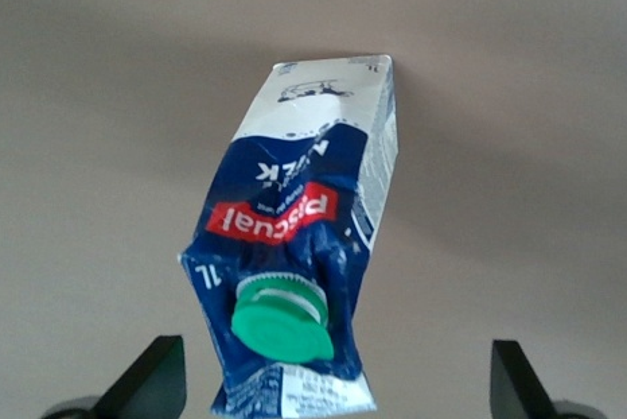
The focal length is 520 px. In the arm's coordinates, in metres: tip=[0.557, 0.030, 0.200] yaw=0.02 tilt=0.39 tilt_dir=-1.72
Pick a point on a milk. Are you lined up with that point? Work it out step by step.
Milk: pixel (300, 268)
Where the gripper would land: (345, 334)
Gap right in the image ≈ -0.015 m
Gap up in the image ≈ 0.020 m
Image right, in the arm's axes = (cos(yaw), sin(yaw)) = (cos(0.02), sin(0.02)) = (1.000, 0.020)
Image up, in the arm's axes = (-sin(yaw), cos(yaw)) = (-0.020, 1.000)
Move = gap right · image right + gap up · image up = -0.015 · (1.000, 0.020) + 0.020 · (-0.020, 1.000) = (-0.015, 0.020) m
New position = tip + move = (0.557, 0.030) + (-0.015, 0.020) = (0.542, 0.050) m
Length of the move = √((-0.015)² + 0.020²) = 0.025 m
Lined up (within 0.02 m)? 0.025 ≥ 0.02, so no
